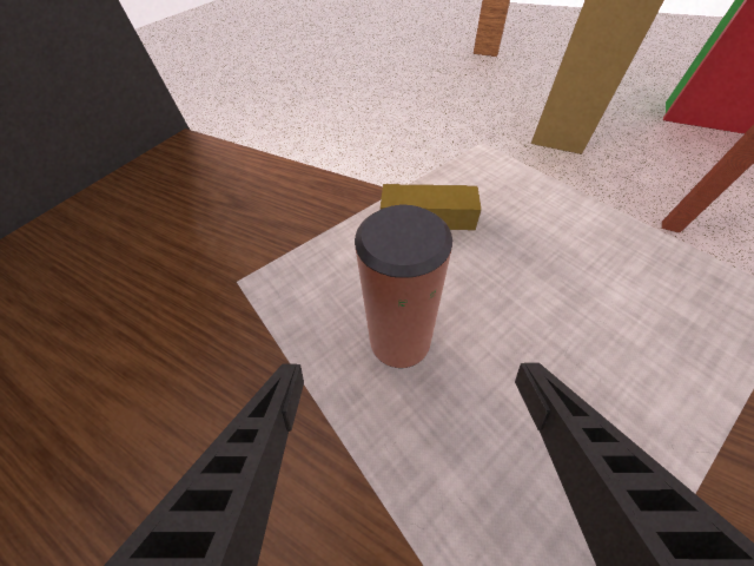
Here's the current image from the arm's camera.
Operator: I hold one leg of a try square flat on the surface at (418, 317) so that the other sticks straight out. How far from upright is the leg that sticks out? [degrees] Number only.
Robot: 90
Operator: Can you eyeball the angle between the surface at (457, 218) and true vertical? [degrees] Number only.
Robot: 0
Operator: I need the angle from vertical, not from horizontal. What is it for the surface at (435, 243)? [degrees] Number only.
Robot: 89
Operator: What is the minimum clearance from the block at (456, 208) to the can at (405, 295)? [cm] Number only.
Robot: 12
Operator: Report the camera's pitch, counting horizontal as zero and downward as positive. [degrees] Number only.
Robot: 54
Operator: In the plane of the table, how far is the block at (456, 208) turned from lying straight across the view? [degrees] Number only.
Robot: 5
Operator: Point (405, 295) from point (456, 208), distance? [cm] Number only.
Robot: 20
